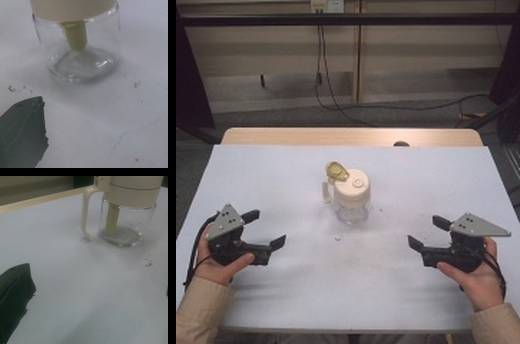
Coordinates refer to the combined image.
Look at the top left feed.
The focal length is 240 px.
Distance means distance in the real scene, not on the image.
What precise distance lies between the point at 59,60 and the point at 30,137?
16.6 cm

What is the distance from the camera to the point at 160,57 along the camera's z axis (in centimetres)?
27.2

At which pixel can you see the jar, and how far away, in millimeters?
[73, 23], 212 millimeters

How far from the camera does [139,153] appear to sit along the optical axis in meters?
0.177

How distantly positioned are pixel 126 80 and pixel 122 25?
12.5cm

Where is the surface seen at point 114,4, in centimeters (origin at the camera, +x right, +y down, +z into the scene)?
(2.8, -7.2, 22.2)

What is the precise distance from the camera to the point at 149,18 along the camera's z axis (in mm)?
355

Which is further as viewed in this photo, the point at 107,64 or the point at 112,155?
the point at 107,64

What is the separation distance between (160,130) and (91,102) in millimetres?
72

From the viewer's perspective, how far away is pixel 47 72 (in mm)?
279

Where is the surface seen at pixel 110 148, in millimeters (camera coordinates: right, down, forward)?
(21, 51, 185)

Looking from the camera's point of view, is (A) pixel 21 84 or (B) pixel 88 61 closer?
(B) pixel 88 61

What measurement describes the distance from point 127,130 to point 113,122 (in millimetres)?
16

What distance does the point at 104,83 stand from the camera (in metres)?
0.249

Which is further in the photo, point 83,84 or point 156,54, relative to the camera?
point 156,54

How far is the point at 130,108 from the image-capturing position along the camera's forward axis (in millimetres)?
215

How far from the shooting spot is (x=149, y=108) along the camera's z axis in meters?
0.211

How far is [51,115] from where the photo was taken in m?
0.224
